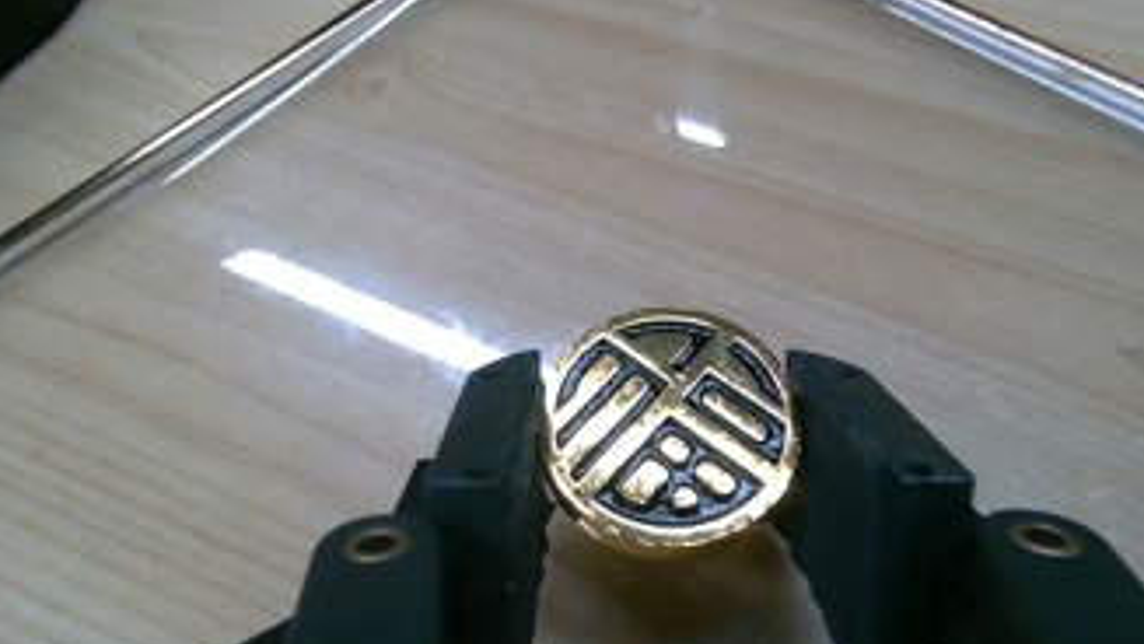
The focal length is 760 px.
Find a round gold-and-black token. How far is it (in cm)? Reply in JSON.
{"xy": [669, 425], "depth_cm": 8.7}
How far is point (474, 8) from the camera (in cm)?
18.1
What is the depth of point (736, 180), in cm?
15.3
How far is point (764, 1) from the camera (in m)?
0.179
